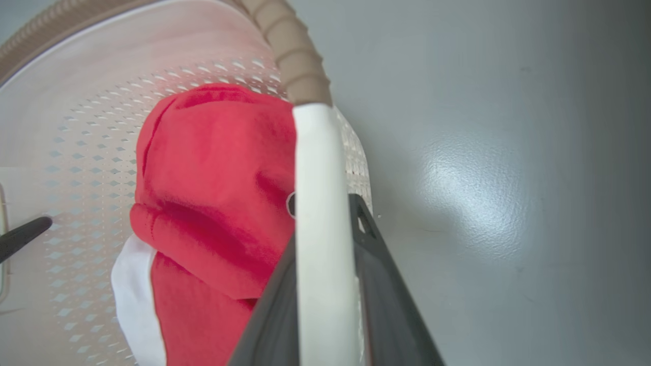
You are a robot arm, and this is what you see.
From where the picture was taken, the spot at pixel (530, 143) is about 0.173 m away.
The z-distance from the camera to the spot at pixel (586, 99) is 0.159 m.
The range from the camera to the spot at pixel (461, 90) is 0.189 m.
